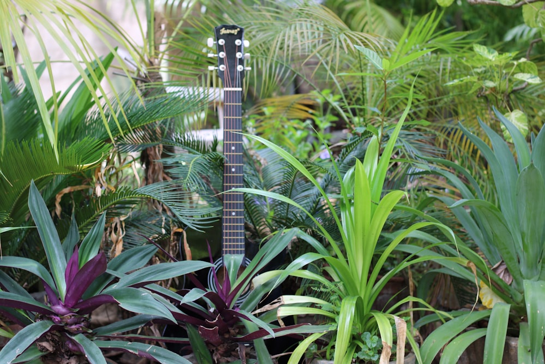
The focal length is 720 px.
The acoustic guitar @ [232, 145] sits 6.2 feet from the camera.
The estimated distance from the acoustic guitar @ [232, 145] to point [231, 33] is 1.0 feet.
Looking at the guitar fretboard @ [233, 174] and point [82, 267], the camera sits closer to point [82, 267].
